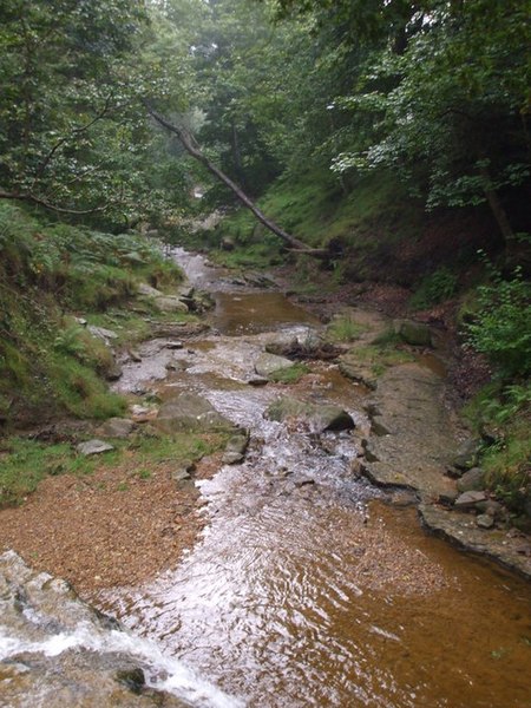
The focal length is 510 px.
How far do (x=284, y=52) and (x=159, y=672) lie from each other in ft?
66.7

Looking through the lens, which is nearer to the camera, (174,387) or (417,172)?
(174,387)

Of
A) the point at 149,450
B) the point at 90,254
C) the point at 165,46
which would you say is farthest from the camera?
the point at 165,46

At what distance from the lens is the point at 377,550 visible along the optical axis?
539 cm

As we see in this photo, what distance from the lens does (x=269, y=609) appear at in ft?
15.0

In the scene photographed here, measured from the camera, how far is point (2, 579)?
4270mm

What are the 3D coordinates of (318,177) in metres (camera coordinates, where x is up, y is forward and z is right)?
(9.21, 26.45, 2.74)

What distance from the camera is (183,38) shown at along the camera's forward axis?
2881cm

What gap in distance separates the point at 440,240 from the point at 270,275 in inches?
360

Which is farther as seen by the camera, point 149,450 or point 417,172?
point 417,172

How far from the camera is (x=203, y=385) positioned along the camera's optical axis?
10414 mm

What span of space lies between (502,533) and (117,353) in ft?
29.5

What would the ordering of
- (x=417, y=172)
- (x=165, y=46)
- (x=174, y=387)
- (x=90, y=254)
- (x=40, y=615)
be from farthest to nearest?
1. (x=165, y=46)
2. (x=417, y=172)
3. (x=90, y=254)
4. (x=174, y=387)
5. (x=40, y=615)

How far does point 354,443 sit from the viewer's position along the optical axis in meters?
7.94

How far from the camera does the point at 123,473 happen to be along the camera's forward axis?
22.4 feet

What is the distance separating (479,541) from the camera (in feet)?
17.3

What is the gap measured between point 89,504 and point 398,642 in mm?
3830

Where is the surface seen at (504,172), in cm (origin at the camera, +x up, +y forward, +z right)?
(380, 1063, 502)

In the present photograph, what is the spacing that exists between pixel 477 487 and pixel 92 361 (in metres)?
7.16

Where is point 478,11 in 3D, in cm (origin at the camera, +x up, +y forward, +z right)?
(284, 419, 176)

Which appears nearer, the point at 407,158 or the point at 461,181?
the point at 461,181

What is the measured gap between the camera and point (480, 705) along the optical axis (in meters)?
3.58

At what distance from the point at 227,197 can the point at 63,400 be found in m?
23.4
